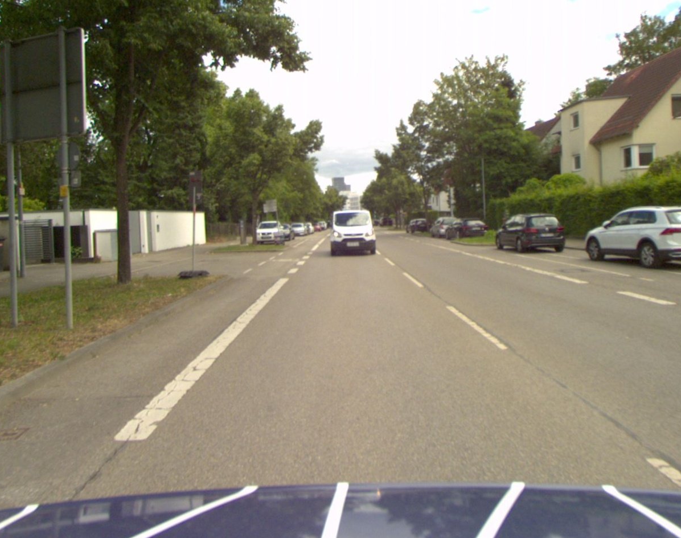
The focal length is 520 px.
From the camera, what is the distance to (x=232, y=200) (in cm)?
4091

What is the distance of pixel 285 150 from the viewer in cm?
2775

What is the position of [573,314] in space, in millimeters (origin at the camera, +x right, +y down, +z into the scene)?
(3779, 711, 8464)

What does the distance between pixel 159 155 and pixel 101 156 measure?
5.44 metres

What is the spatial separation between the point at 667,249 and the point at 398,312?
8.15 m

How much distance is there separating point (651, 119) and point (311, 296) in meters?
26.8

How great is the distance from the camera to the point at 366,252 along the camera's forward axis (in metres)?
24.7

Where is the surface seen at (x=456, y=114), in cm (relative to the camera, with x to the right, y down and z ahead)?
(1094, -1465, 4777)

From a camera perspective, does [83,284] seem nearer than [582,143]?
Yes

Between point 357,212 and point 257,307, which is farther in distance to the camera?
point 357,212

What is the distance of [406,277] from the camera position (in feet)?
46.7

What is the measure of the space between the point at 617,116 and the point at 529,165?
33.6 feet

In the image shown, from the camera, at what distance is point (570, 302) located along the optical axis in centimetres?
959

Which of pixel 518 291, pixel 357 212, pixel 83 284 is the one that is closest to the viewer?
pixel 518 291

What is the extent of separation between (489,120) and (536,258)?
25.2 m

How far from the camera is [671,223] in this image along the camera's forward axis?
42.6 ft

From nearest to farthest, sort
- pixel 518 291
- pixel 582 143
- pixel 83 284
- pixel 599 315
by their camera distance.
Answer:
1. pixel 599 315
2. pixel 518 291
3. pixel 83 284
4. pixel 582 143

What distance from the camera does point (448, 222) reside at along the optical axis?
37995 millimetres

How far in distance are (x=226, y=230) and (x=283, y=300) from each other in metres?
31.2

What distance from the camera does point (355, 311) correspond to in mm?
9460

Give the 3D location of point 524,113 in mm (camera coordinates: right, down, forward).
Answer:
(15857, -13447, 43541)

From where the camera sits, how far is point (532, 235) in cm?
2003
